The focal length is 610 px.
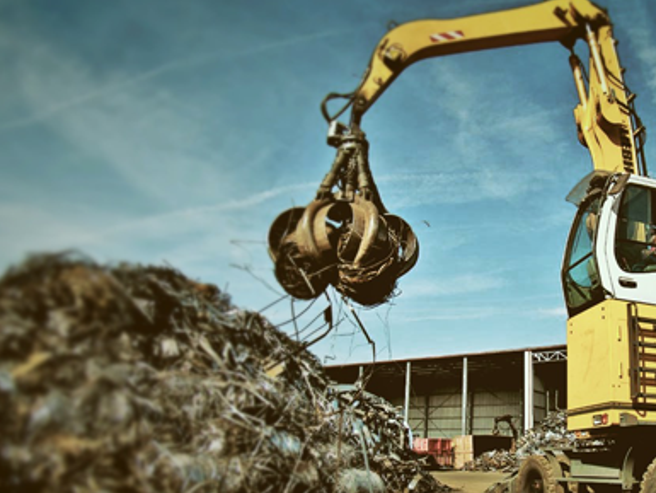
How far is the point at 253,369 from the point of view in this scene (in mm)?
3470

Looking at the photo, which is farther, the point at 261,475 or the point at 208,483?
the point at 261,475

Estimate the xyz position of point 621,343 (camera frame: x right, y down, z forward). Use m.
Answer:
(2.65, 0.88, 5.12)

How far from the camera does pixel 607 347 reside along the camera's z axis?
5.21 meters

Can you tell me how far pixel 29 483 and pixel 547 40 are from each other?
7.84 meters

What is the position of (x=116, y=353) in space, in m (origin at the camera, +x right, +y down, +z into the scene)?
(-0.65, 0.35, 2.10)

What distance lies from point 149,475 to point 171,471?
129 millimetres

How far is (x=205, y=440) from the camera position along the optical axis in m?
2.50

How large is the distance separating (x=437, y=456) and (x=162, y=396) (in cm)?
2616

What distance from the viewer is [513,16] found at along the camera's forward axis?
755 cm

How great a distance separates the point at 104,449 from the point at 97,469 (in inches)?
2.2

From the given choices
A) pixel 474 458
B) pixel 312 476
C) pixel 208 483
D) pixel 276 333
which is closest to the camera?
pixel 208 483

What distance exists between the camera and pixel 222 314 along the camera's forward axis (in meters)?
3.39

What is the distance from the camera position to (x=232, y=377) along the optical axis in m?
3.13

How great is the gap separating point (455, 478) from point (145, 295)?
1672 cm

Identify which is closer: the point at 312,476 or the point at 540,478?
the point at 312,476

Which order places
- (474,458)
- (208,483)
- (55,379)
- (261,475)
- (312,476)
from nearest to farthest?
1. (55,379)
2. (208,483)
3. (261,475)
4. (312,476)
5. (474,458)

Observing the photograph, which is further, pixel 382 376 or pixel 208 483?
pixel 382 376

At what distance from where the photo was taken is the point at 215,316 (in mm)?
3276

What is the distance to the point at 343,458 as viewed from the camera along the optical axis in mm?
4389

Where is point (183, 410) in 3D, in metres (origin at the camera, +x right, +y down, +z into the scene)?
(-0.51, 0.60, 2.34)

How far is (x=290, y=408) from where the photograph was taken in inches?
139

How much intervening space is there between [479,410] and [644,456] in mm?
32728
